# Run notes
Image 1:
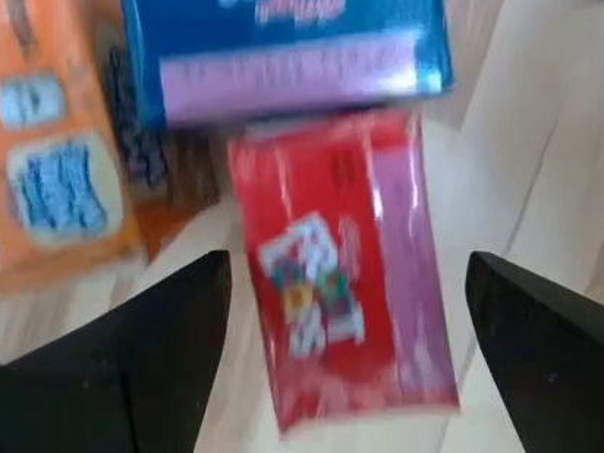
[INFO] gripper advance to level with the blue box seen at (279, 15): 7 mm
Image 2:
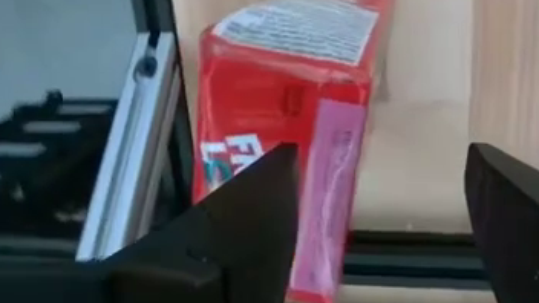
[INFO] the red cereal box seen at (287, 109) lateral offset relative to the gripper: 22 mm to the left
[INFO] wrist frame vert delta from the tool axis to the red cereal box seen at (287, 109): 8 mm up
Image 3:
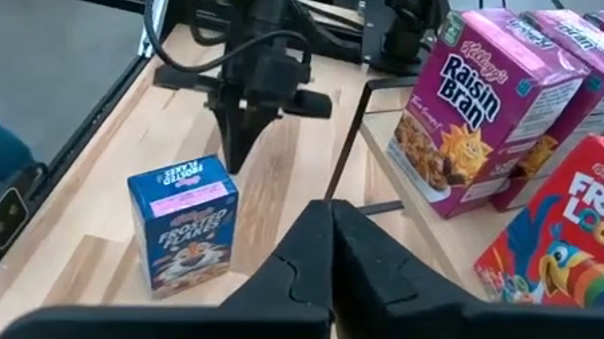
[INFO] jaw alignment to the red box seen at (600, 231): 132 mm to the right, 47 mm down
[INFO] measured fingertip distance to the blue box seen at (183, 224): 232 mm
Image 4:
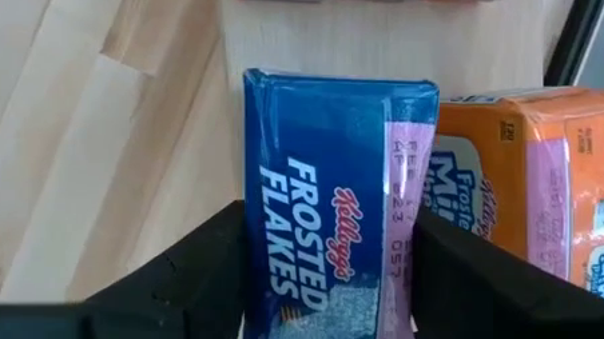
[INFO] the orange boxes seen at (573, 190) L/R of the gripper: Right
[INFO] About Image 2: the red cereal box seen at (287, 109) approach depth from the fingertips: 12 mm
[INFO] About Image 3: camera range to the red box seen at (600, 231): 190 mm
